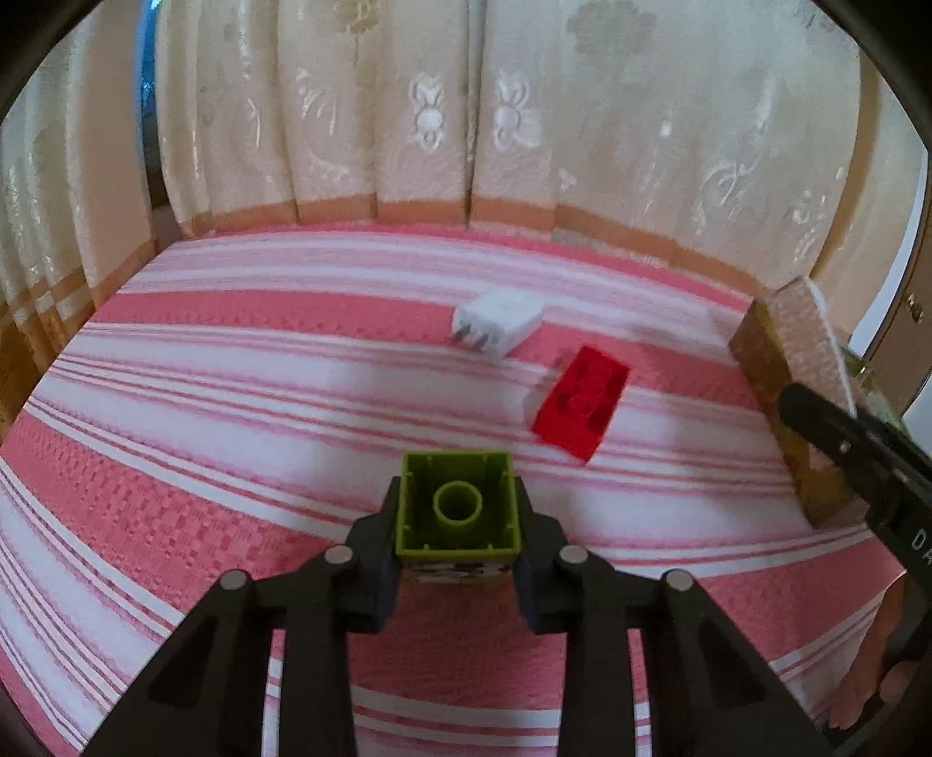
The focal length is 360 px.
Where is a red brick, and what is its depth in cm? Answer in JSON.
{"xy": [579, 401], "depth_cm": 15.6}
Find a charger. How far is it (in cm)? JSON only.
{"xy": [500, 324], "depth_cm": 19.0}
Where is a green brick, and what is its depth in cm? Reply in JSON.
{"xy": [459, 508], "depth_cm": 10.1}
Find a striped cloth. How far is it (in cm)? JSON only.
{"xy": [232, 407], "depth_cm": 16.2}
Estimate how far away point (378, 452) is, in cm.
15.4
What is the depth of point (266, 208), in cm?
32.2
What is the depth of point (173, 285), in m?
0.252
